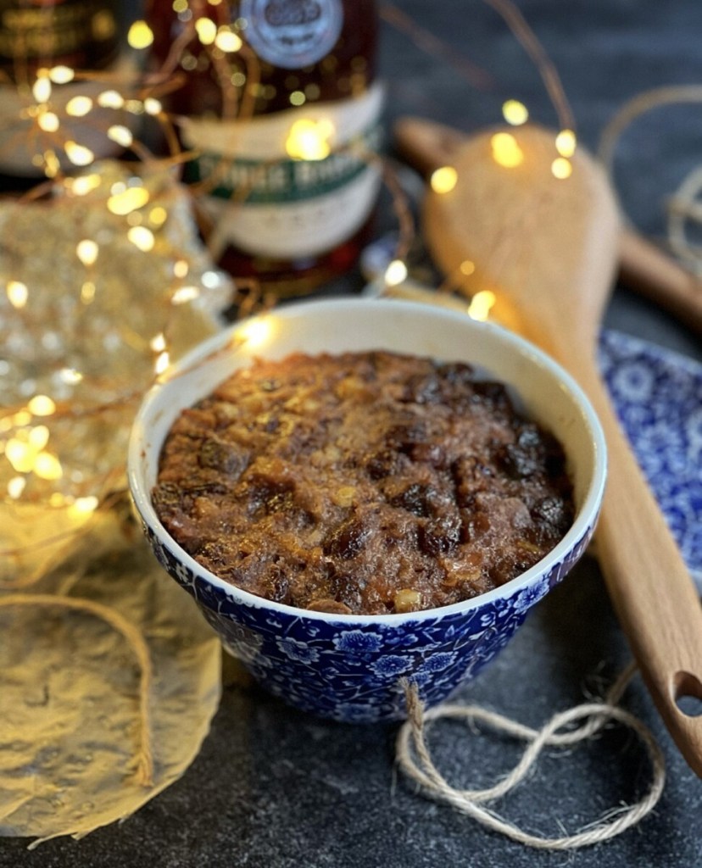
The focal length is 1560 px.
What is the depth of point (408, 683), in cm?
42.5
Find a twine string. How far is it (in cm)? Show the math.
Location: (537, 742)
Edge pixels: (398, 753), (664, 773)
Size in pixels = √((664 - 398)² + (773 - 753)²) = 267 px
Physical size ≈ 7.7 cm
Distance = focal length × physical size / size in pixels = 1560 × 7.7 / 267 = 45.0 cm
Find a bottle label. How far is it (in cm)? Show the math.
Location: (286, 184)
Edge pixels: (205, 197), (375, 159)
Size in pixels = √((375 - 205)² + (197 - 159)²) = 174 px
Physical size ≈ 6.8 cm
Distance = focal length × physical size / size in pixels = 1560 × 6.8 / 174 = 61.0 cm
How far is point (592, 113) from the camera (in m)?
0.79
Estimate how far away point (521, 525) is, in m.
0.44
